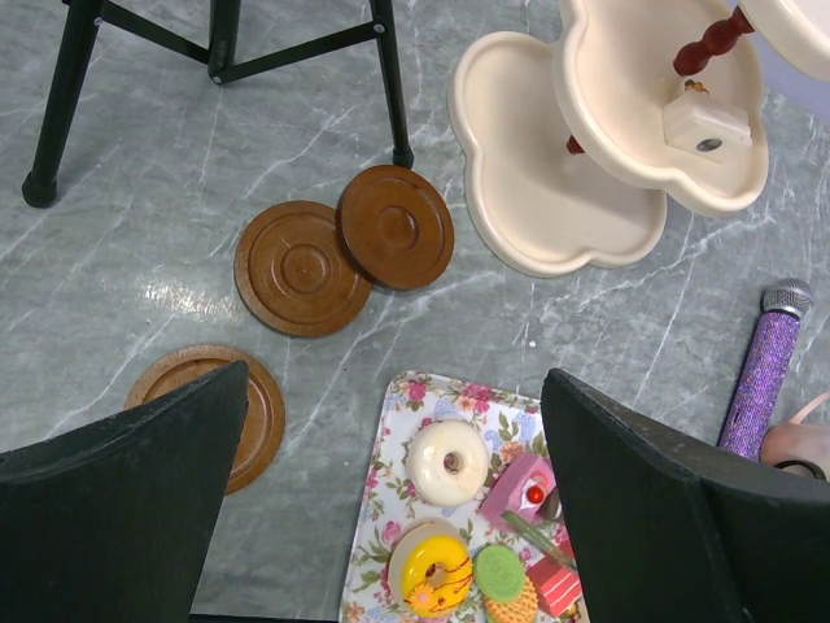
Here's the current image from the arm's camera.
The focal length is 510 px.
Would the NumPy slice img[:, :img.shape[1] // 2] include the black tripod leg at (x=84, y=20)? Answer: Yes.
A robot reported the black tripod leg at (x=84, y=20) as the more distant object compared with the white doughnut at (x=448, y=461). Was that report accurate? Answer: No.
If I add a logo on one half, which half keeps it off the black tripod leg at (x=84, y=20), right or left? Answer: Right.
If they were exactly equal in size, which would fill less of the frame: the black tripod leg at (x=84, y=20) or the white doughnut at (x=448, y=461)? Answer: The white doughnut.
